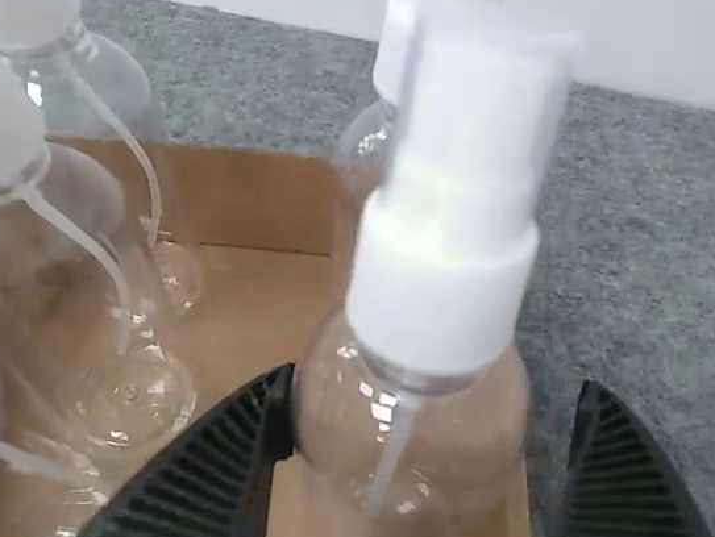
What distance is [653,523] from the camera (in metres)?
0.09

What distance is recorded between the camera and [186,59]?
0.31m

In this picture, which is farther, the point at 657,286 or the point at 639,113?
the point at 639,113

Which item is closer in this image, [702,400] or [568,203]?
[702,400]

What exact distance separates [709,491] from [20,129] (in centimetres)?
20.7

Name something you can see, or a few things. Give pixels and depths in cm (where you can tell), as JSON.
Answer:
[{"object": "cardboard box", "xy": [246, 196], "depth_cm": 21.1}, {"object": "capped bottle", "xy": [416, 440]}]

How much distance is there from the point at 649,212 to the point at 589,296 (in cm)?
5.9

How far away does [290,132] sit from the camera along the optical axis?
28.0 cm

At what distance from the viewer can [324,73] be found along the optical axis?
1.020 feet

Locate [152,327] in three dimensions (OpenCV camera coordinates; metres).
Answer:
(-0.072, 0.020, 0.210)

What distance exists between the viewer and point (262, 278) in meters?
0.23

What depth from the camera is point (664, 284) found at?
0.23 m

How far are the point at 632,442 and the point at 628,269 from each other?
15.1 cm

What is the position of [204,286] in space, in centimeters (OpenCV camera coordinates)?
(-5.7, 0.7, 22.3)

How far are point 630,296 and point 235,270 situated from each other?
0.15 metres

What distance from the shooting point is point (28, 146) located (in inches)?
4.08

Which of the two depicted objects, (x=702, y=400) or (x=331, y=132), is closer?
(x=702, y=400)

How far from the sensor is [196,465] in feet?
0.31
